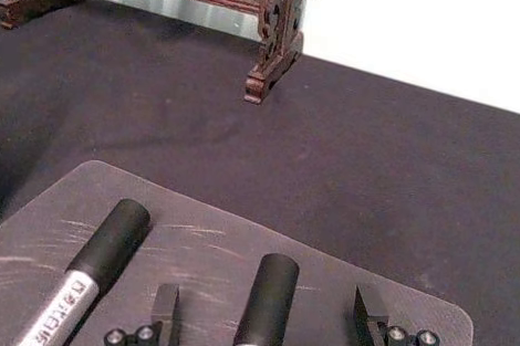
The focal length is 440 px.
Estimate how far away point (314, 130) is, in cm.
31.0
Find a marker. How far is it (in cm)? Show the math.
Pixel: (103, 257)
Edge pixels: (41, 311), (71, 333)
Apparent span = sqrt((71 - 41)^2 + (333 - 311)^2) = 37 px
Actual span: about 1.5 cm
Distance from the camera = focal length * actual span / apparent span = 440 * 1.5 / 37 = 17.8 cm
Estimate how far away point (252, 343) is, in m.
0.17
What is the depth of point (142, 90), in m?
0.34
